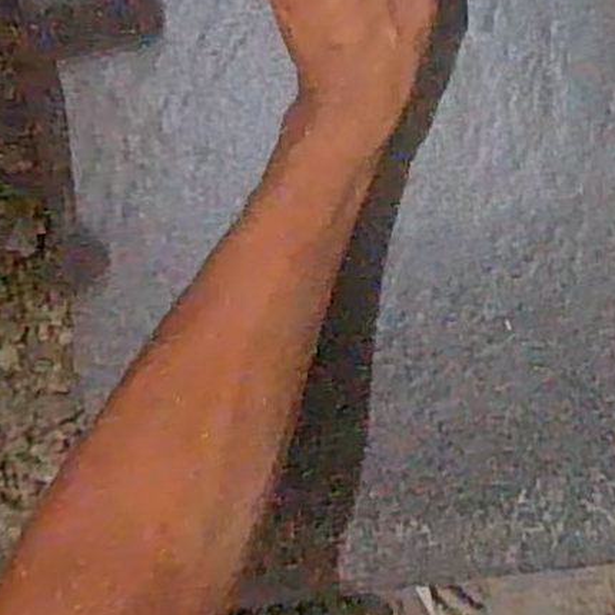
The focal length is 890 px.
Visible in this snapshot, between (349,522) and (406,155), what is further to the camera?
(349,522)

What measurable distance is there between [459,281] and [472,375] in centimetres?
4.8

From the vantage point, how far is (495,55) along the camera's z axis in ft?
1.324

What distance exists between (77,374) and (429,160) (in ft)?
0.701

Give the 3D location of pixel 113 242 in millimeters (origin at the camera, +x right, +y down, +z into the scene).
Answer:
(-95, -34, 460)

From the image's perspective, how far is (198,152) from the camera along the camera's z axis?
438 millimetres

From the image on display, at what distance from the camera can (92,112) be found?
0.447m

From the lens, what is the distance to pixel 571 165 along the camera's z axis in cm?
40.8

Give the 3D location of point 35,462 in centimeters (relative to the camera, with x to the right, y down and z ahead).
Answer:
(-13.9, 7.9, 50.3)

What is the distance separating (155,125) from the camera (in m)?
0.441

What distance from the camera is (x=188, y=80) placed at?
433 mm

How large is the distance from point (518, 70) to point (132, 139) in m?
0.191

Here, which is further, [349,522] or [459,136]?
[349,522]

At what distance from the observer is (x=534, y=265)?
423 millimetres

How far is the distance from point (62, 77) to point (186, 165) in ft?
0.247

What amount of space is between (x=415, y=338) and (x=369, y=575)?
0.129m

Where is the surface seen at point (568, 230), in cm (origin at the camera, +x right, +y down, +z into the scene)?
(12.6, -3.7, 41.6)

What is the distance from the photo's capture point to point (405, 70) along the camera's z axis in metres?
0.356

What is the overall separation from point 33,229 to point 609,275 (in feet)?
0.950

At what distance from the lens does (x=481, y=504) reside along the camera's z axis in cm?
45.4
